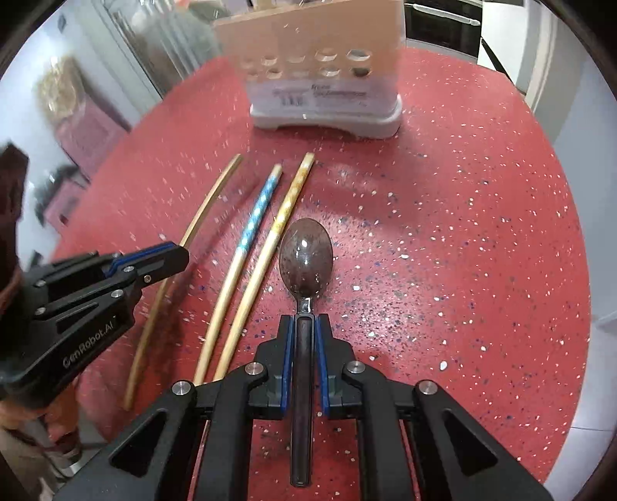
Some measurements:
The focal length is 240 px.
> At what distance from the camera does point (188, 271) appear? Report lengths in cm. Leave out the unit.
17.1
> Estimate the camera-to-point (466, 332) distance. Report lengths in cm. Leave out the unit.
11.4
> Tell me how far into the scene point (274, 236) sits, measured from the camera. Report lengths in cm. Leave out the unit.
15.8
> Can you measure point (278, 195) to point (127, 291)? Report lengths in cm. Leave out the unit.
12.9
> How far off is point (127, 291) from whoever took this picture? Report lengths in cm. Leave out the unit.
9.7
